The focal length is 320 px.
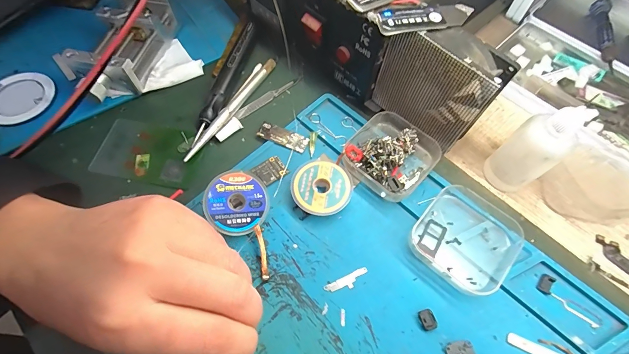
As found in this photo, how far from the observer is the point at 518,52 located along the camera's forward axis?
0.318m

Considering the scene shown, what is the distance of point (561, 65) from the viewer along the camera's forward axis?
31.6 cm

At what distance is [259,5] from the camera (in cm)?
29.1

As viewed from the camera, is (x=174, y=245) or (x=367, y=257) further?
(x=367, y=257)

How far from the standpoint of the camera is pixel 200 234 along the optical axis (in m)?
0.172

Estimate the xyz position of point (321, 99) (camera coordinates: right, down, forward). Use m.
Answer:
(0.007, -0.070, 0.288)

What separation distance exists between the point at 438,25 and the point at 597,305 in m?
0.213

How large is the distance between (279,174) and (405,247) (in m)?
0.109

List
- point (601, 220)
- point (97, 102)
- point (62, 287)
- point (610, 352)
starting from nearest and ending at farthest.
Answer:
point (62, 287)
point (610, 352)
point (601, 220)
point (97, 102)

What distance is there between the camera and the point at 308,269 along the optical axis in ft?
0.735

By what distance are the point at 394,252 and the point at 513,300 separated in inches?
3.23

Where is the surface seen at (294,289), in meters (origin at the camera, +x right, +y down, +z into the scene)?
(-0.014, 0.077, 0.218)

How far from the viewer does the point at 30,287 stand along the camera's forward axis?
0.153m

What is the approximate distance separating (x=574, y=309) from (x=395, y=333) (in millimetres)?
123

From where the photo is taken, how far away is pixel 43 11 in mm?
322

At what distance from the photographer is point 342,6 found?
0.740 feet

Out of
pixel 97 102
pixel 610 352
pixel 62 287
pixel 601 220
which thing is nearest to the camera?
pixel 62 287

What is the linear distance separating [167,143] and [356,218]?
0.171 m

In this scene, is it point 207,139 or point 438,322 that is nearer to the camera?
point 438,322

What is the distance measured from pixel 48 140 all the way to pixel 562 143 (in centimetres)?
38.6

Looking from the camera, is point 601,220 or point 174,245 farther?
point 601,220

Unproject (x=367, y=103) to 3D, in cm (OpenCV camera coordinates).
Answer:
(4.7, -6.5, 28.2)

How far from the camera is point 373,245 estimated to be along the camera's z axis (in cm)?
23.2
